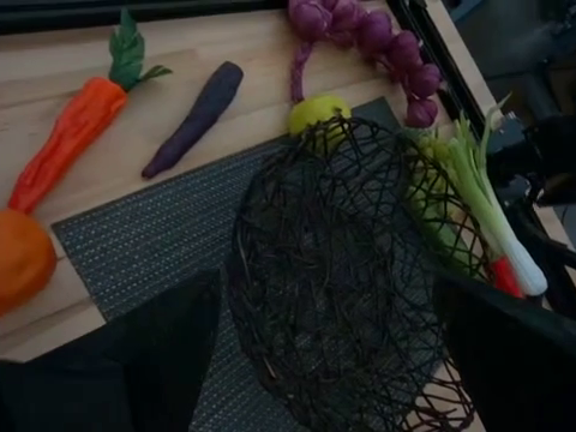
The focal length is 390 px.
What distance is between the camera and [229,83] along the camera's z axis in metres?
0.418

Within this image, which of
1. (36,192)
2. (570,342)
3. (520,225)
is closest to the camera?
(570,342)

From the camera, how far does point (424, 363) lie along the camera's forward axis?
462 millimetres

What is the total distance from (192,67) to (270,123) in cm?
10.7

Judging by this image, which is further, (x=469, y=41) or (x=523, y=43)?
(x=523, y=43)

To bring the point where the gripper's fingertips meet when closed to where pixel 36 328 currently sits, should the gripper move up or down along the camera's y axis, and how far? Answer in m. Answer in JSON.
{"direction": "down", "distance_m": 0.065}

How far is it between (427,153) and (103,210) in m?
0.432

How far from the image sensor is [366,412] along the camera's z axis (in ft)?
1.254

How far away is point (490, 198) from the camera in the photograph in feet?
2.016

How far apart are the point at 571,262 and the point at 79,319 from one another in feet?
2.362

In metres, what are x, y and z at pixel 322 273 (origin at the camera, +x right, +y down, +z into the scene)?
(0.039, 0.065, 0.442)

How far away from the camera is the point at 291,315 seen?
0.405 m

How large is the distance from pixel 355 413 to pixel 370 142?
285 mm

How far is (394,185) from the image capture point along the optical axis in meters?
0.524

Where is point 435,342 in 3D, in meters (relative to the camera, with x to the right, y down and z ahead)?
(0.183, 0.158, 0.477)

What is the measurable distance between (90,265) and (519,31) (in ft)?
12.417

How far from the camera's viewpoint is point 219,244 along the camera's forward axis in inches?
15.31

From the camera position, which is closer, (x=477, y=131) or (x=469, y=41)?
(x=477, y=131)

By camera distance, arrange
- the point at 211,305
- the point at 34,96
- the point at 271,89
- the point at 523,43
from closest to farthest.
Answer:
the point at 211,305 → the point at 34,96 → the point at 271,89 → the point at 523,43

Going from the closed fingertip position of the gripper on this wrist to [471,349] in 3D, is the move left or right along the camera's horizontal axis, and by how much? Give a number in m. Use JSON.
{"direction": "right", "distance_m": 0.029}

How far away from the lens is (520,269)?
61.0cm

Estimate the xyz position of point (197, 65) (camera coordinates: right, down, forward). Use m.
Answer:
(-0.102, -0.170, 0.441)

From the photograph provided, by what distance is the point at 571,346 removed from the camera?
0.062m

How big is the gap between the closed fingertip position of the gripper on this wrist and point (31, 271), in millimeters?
238

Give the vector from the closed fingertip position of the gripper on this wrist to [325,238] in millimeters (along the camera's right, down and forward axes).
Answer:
(32, 6, 349)

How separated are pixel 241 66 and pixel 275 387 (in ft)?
1.193
